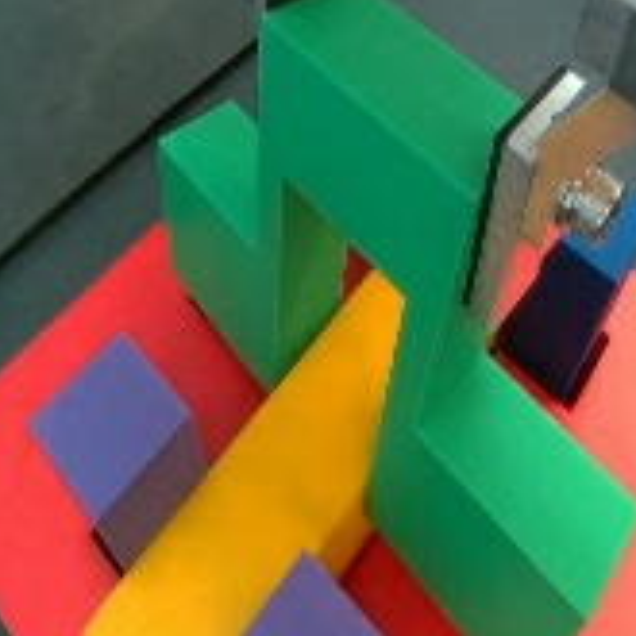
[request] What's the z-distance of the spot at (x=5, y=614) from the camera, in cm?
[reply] 19.0
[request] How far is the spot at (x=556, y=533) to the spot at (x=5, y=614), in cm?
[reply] 16.2
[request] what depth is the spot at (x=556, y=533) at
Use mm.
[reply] 138
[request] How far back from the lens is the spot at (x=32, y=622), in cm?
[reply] 18.8
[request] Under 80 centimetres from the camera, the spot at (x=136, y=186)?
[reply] Yes.
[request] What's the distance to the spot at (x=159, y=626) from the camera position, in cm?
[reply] 16.0
